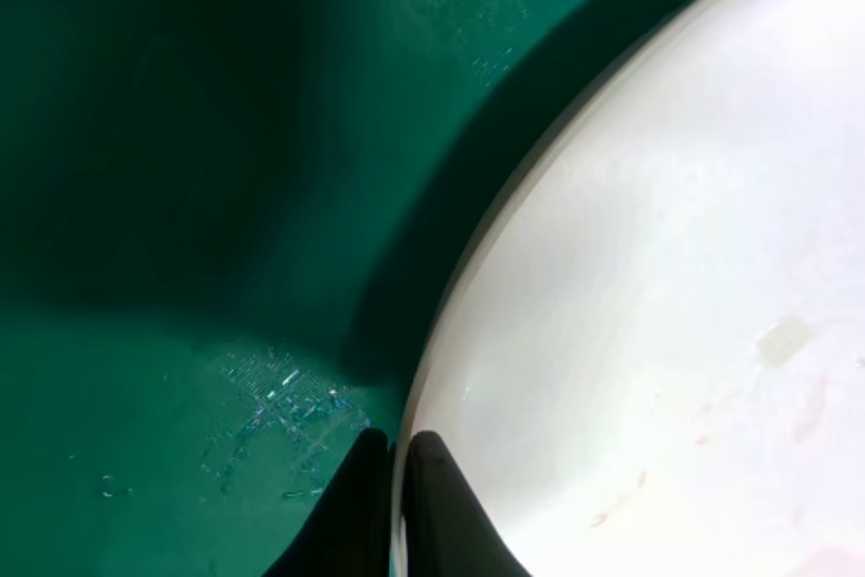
> In image space from the wrist cam, does the gripper go up or down toward the white plate at (x=711, y=283)?
A: up
B: down
A
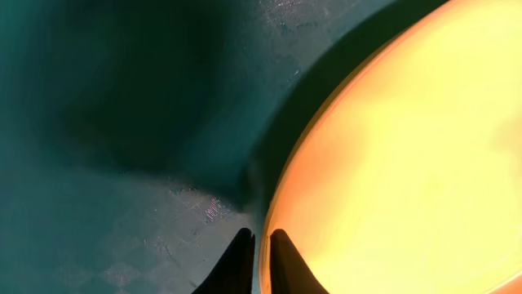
> In image space from the wrist cam, does the gripper go up or down toward the yellow-green plate at (x=391, y=147)?
A: down
B: up
B
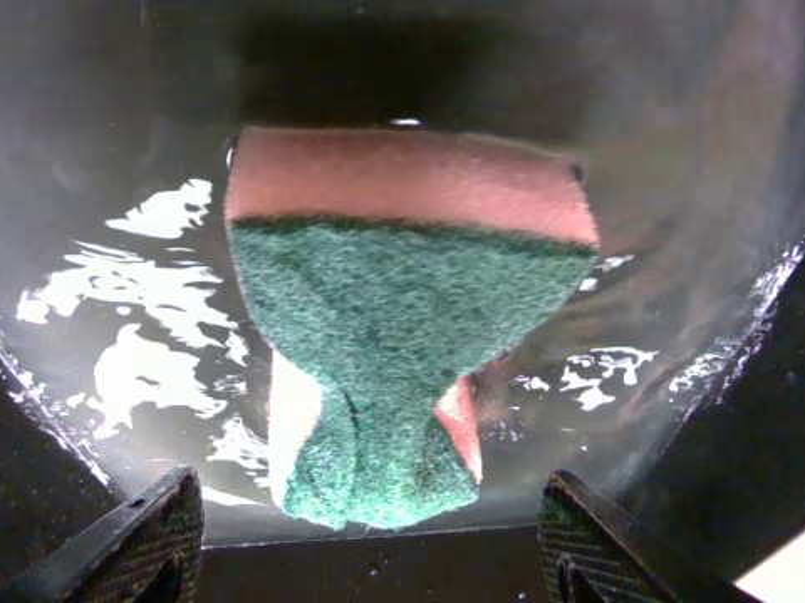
> In image space from the wrist cam, does the gripper go up or down toward the black tray at (x=37, y=200)?
A: down
B: up
B
